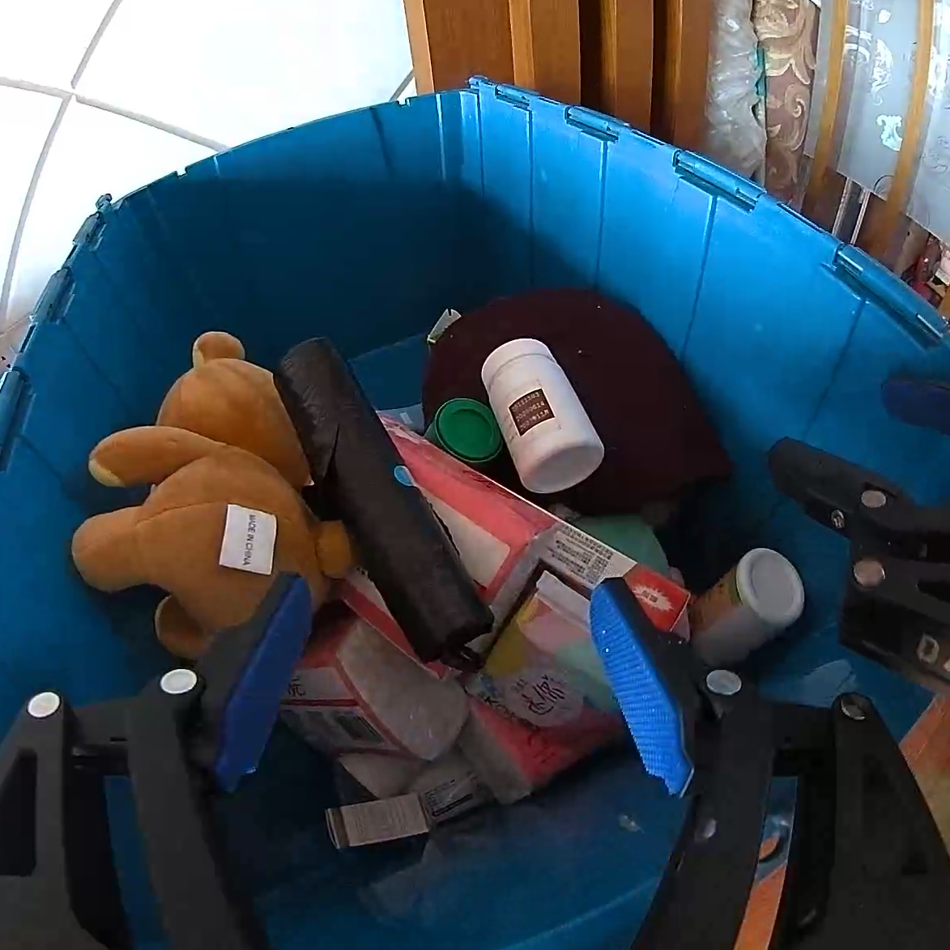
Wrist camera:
[request] From the middle of the image, which direction, left or right, should a sideways sweep go so that it meets the brown teddy bear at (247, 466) on its way to the border?
[A] left [B] right
[reply] [A]
[request] Is less or more of the brown teddy bear found on the photo's left half than on its right half?
[A] more [B] less
[reply] [A]
